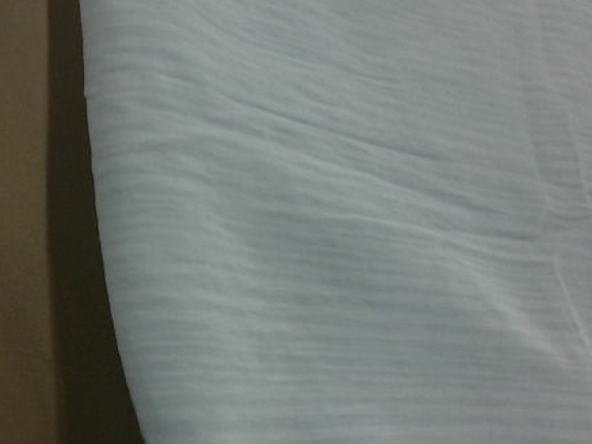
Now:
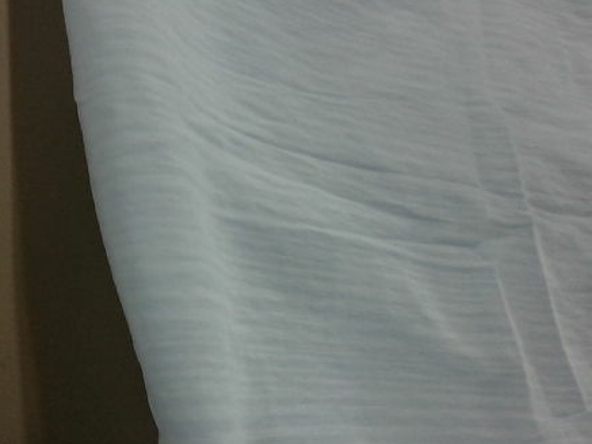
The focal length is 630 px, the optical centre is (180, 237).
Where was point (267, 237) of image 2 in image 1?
[320, 227]
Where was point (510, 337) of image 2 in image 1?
[574, 335]
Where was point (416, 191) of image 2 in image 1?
[474, 180]
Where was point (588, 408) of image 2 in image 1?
out of view
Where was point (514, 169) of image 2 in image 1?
[574, 158]
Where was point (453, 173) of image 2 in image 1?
[511, 162]
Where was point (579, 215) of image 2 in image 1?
out of view
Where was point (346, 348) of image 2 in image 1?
[404, 345]
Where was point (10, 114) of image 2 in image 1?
[51, 97]
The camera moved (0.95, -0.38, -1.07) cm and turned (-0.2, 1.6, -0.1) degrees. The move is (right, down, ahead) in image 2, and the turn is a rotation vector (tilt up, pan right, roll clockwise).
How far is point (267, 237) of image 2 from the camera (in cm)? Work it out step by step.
Same point in image 1: (320, 227)
Lens distortion: small
Corrected for the turn = (320, 227) rotated by (0.2, -1.6, 0.1) degrees = (302, 225)
Disparity in x = 302 - 267 = 35 px
Pixels from centre = 302 - 180 = 122 px
Depth = (focal length · move right - pixels from centre · move ahead) / disparity = (630 · 0.95 - 122 · (-1.07)) / 35 = (598.5 - (-130.54)) / 35 = 729.04 / 35 = 20.8 cm
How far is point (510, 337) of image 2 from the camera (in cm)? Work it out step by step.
Same point in image 1: (574, 335)
Lens distortion: small
Corrected for the turn = (574, 335) rotated by (0.2, -1.6, 0.1) degrees = (550, 332)
Disparity in x = 550 - 510 = 40 px
Pixels from centre = 550 - 180 = 370 px
Depth = (focal length · move right - pixels from centre · move ahead) / disparity = (630 · 0.95 - 370 · (-1.07)) / 40 = (598.5 - (-395.9)) / 40 = 994.4 / 40 = 24.9 cm
